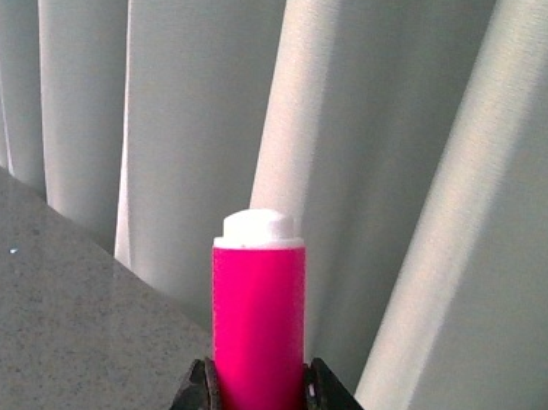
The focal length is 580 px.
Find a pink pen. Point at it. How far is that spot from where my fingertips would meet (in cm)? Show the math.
Where the fingertips would meet: at (239, 379), depth: about 10.0 cm
Pink pen: at (259, 256), depth: about 8.7 cm
Forward = object depth - fingertip depth = 8.7 - 10.0 = -1.3 cm
Right of the fingertips: about 0.2 cm
Down from the fingertips: about -2.1 cm
Total distance = sqrt(forward^2 + right^2 + down^2) = sqrt((-1.3)^2 + 0.2^2 + (-2.1)^2) = 2.5 cm
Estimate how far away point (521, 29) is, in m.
0.226
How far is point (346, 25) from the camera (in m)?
0.301
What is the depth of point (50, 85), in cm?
53.5
